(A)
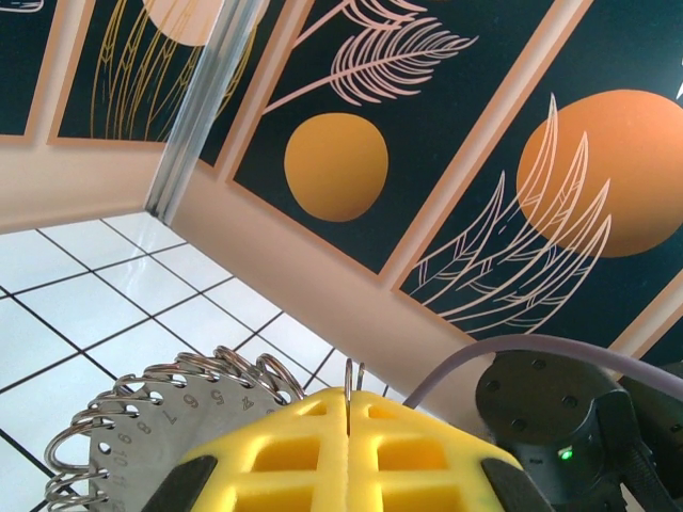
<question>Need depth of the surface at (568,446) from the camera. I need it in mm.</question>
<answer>201 millimeters</answer>
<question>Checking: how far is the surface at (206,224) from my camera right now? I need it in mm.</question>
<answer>784 millimeters</answer>
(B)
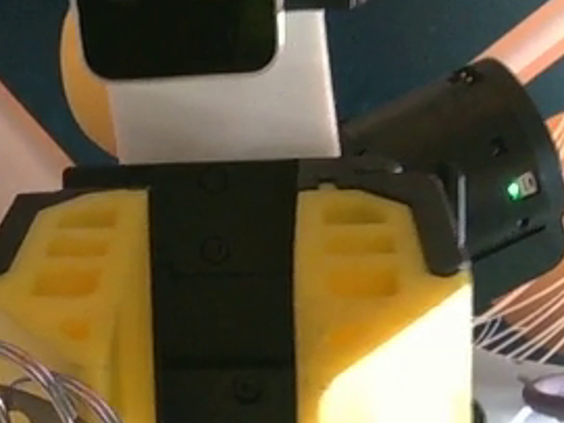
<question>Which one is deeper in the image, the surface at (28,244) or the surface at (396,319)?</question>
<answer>the surface at (28,244)</answer>
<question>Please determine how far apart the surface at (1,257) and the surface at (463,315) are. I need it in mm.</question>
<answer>73 millimeters</answer>
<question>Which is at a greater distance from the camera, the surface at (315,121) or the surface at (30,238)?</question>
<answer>the surface at (315,121)</answer>
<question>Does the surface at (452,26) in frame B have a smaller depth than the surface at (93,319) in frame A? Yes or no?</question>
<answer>no</answer>
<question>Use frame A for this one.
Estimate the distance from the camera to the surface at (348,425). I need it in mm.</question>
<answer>74 millimeters</answer>
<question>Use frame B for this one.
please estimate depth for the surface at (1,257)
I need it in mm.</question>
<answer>132 millimeters</answer>
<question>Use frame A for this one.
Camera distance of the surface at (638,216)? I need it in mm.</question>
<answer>584 millimeters</answer>
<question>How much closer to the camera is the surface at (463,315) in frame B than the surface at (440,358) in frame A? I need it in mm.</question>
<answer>585 millimeters</answer>
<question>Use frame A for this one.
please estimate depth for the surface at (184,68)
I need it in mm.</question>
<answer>660 millimeters</answer>
